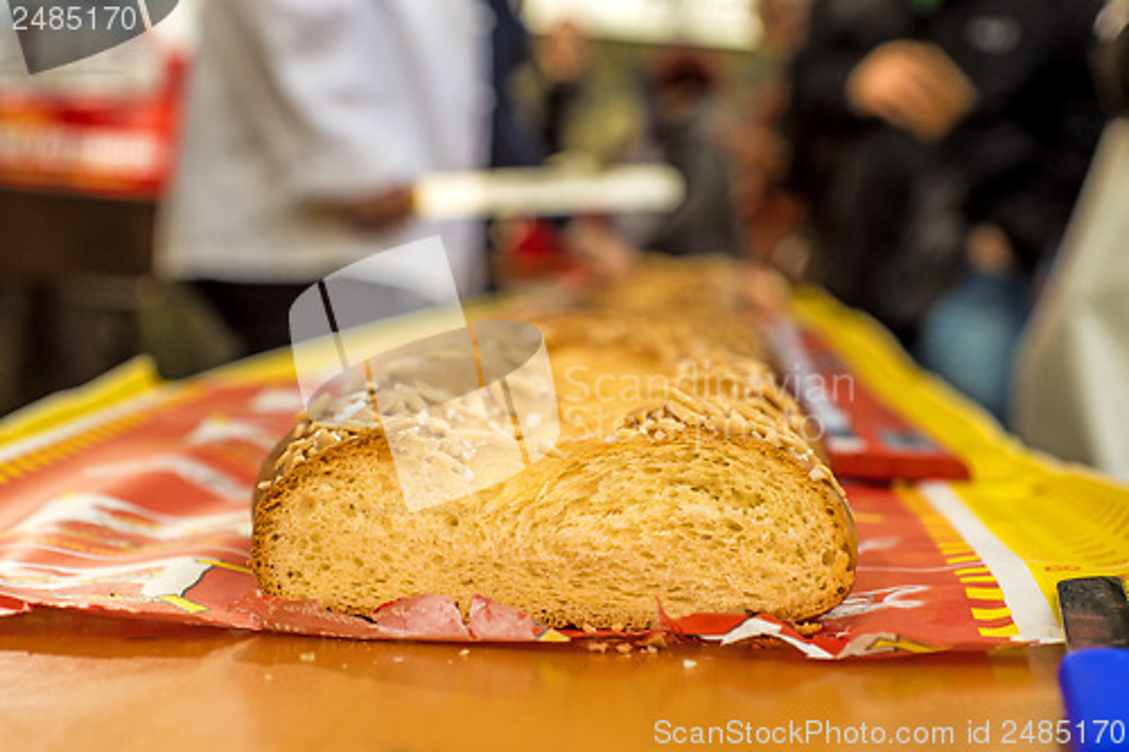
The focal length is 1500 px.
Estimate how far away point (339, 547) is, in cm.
39.2
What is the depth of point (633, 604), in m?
0.392
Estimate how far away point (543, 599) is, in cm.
39.2
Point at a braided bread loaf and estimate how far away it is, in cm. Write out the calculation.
Location: (583, 506)
Opposite edges: (254, 534), (827, 470)
Apparent size = √((827 − 254)² + (534 − 470)²) = 577 px
True size ≈ 15.0 cm
Depth = focal length × true size / apparent size = 1500 × 15.0 / 577 = 39.0 cm
